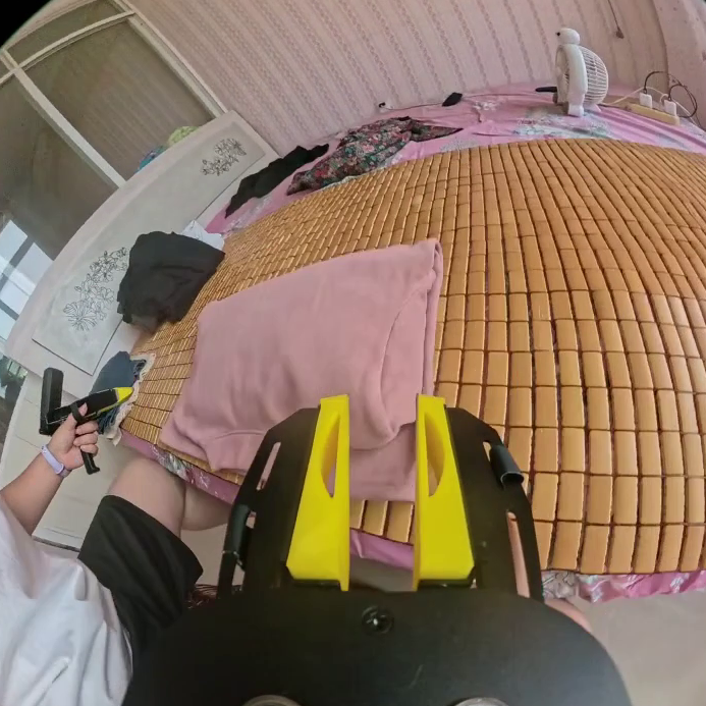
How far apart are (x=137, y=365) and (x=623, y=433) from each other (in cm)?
119.5

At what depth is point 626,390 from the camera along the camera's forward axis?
0.617 feet

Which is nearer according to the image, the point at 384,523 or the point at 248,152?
the point at 384,523

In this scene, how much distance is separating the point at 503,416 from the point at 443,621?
0.791 ft

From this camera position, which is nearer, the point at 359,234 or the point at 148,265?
the point at 359,234

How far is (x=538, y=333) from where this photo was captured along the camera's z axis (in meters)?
0.268

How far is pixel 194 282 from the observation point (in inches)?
37.07

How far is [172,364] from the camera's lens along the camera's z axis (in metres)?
0.723

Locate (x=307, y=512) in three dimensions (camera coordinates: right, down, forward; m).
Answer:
(-0.013, 0.041, 0.067)

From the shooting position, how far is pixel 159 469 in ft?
1.792

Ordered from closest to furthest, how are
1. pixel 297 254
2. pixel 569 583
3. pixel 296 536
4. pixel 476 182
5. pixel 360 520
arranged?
pixel 296 536
pixel 569 583
pixel 360 520
pixel 476 182
pixel 297 254

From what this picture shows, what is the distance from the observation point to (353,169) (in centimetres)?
85.2

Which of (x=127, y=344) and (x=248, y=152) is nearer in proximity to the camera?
(x=127, y=344)

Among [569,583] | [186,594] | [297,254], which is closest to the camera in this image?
[569,583]

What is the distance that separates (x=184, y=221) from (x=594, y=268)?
178.8 centimetres

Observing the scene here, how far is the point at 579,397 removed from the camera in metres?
0.211

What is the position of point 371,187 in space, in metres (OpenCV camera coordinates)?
(0.042, -0.453, 0.721)

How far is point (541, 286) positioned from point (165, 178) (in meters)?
1.863

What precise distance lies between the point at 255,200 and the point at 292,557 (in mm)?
1686

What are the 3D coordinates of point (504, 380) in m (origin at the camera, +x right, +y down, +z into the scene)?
(0.152, 0.024, 0.259)

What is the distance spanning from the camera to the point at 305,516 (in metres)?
0.066

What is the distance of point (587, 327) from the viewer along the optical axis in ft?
0.793

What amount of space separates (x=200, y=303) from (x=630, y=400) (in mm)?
1045
